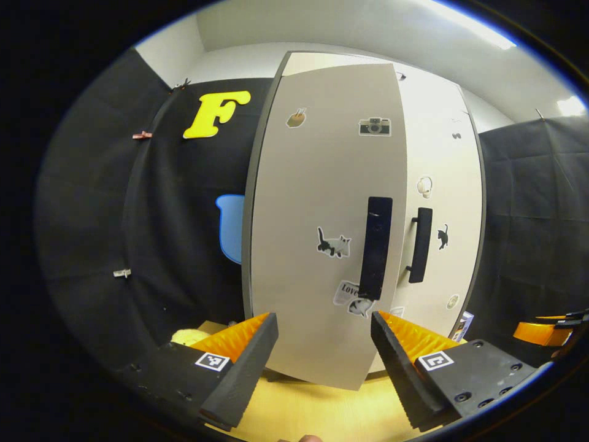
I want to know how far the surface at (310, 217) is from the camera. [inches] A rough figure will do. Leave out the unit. 12
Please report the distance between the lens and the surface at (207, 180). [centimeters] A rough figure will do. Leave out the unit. 74
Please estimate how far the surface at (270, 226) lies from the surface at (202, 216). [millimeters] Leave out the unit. 522
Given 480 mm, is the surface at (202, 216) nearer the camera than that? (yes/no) No.
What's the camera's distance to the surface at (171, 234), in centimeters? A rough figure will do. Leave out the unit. 73
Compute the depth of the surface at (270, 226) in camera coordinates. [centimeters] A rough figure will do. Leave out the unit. 33
